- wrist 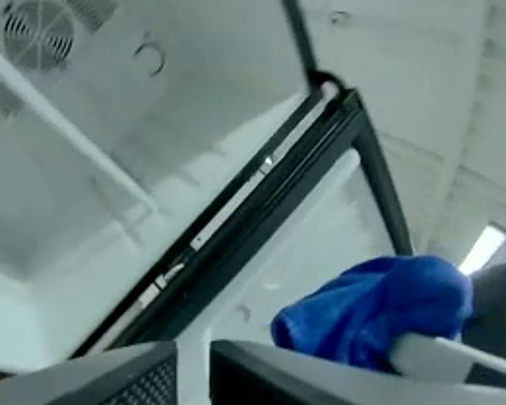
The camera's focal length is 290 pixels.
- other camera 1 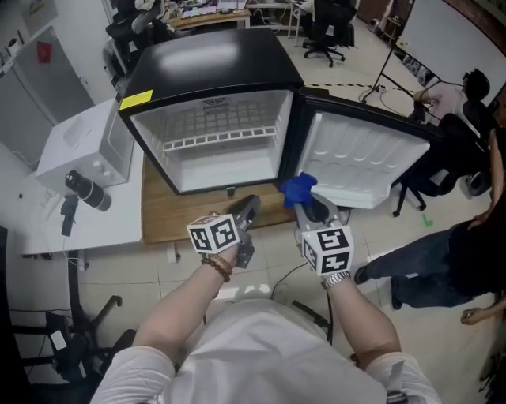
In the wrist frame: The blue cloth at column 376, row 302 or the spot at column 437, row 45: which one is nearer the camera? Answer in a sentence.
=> Depth-wise, of the blue cloth at column 376, row 302 and the spot at column 437, row 45, the nearer is the blue cloth at column 376, row 302.
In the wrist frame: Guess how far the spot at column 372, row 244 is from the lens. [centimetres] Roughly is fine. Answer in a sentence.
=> The spot at column 372, row 244 is at a depth of 42 cm.
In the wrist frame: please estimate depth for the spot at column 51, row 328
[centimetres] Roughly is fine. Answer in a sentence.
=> The image puts the spot at column 51, row 328 at a depth of 27 cm.
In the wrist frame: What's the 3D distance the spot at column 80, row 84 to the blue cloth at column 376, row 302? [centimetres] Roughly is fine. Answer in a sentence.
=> The direct distance between the spot at column 80, row 84 and the blue cloth at column 376, row 302 works out to 39 cm.
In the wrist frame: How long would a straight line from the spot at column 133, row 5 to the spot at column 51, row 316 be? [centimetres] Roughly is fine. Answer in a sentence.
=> The vector from the spot at column 133, row 5 to the spot at column 51, row 316 has a length of 41 cm.
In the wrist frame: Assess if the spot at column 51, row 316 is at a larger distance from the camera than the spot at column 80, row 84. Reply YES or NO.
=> NO.
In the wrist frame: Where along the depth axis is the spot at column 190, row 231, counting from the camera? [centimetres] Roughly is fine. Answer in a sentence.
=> The scene depth at the spot at column 190, row 231 is 28 cm.
